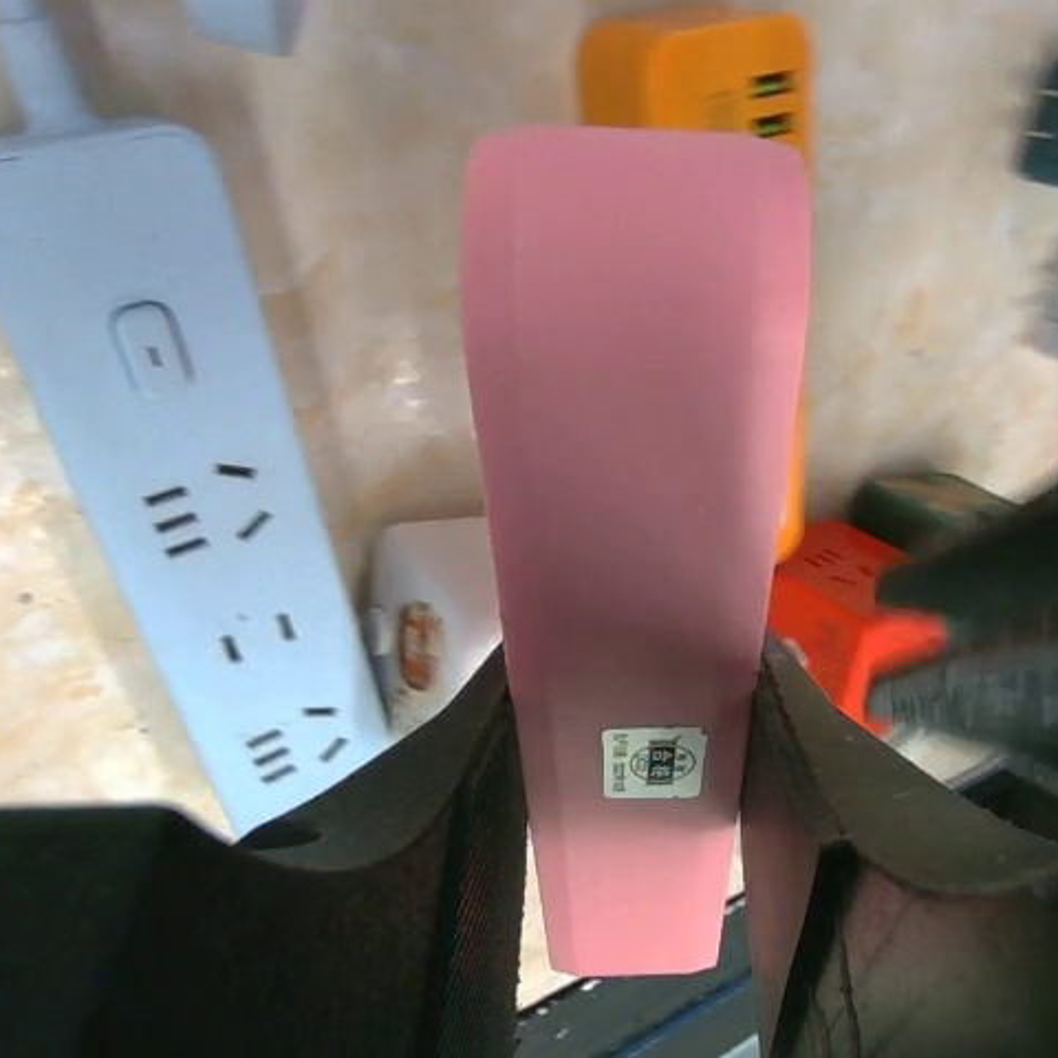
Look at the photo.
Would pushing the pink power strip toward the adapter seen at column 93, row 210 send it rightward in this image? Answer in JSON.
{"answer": "no"}

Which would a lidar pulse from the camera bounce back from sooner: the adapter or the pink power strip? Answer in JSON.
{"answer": "the pink power strip"}

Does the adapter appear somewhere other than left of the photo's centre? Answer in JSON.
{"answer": "no"}

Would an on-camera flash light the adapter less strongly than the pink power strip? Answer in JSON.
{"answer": "yes"}

